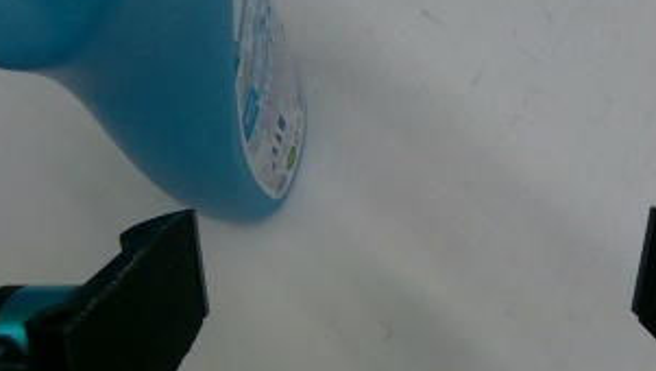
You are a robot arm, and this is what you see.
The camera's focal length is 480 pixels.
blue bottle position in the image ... (177,68)
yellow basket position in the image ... can't see any yellow basket
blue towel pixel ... not found
